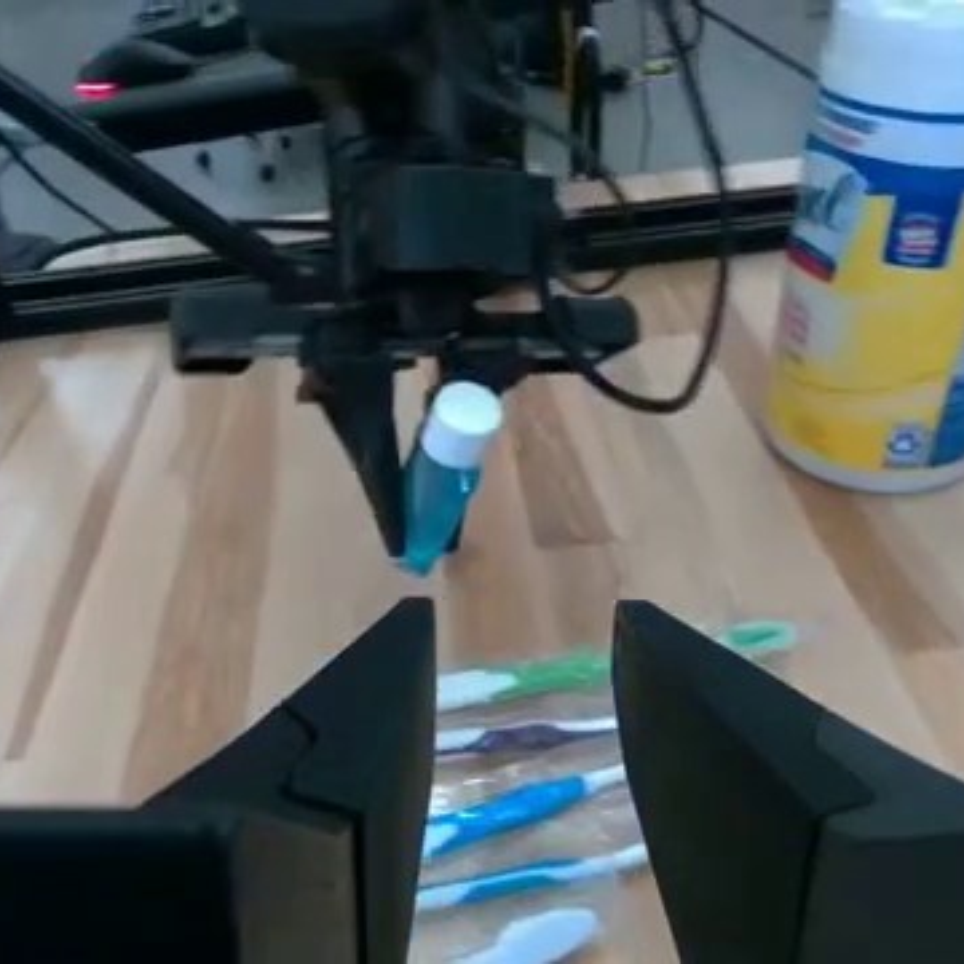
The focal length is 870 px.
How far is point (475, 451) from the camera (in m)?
0.291
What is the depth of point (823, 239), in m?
0.377
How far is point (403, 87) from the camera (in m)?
0.300
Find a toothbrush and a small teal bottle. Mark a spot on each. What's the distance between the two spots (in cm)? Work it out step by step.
Toothbrush: pixel (544, 799), depth ≈ 30.9 cm
Small teal bottle: pixel (461, 424), depth ≈ 28.6 cm
Difference in the image plane ≈ 13.5 cm
Depth difference = 30.9 − 28.6 = 2.3 cm
Straight-line distance = √(difference in the image plane² + depth difference²) = √(13.5² + 2.3²) = 13.7 cm
